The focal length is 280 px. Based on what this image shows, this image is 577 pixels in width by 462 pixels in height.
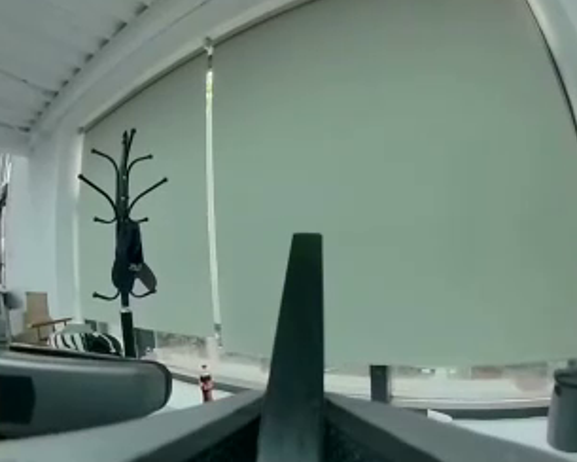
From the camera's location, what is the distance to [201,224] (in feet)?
5.396

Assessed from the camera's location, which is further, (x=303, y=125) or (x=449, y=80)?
(x=303, y=125)

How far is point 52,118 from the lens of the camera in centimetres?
239.9

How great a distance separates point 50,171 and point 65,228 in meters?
0.685

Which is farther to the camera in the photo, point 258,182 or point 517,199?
point 258,182

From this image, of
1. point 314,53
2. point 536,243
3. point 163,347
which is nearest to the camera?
point 536,243

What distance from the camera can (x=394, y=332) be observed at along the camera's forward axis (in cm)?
111.5

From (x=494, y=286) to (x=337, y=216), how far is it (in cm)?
72.0

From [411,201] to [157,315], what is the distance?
1681 mm

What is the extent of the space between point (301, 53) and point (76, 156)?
247.3 cm

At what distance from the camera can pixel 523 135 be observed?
37.04 inches

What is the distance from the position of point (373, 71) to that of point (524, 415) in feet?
5.668

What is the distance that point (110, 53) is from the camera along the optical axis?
73.42 inches

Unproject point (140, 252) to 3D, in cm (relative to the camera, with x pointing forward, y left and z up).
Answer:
(118.2, 65.2, -9.2)

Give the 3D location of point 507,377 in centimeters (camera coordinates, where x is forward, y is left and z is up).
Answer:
(107.8, -106.9, -70.5)

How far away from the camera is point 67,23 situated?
1.626 metres

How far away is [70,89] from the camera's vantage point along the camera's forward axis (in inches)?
85.70

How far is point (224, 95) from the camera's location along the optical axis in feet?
5.422

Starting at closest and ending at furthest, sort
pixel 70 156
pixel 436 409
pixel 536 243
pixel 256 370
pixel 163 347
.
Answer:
pixel 536 243 < pixel 436 409 < pixel 256 370 < pixel 163 347 < pixel 70 156

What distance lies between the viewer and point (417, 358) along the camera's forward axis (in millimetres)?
1060

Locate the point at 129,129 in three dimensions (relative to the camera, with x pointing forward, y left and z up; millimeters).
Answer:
(2105, 1289, 831)

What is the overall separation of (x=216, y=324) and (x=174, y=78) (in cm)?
173.9

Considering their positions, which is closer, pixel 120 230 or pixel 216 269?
pixel 120 230
